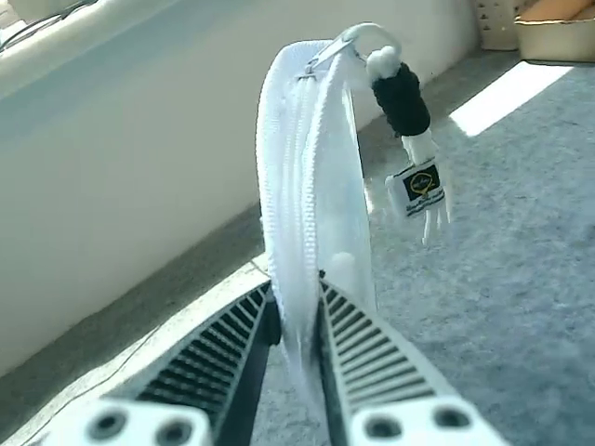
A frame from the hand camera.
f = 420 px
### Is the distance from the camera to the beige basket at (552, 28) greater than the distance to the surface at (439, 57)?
no

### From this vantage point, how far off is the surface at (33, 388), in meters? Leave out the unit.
0.423

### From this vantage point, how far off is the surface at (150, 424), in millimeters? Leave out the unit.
75

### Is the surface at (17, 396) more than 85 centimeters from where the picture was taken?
no

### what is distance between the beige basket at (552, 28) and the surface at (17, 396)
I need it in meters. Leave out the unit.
0.716

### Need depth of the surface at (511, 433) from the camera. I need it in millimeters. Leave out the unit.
228

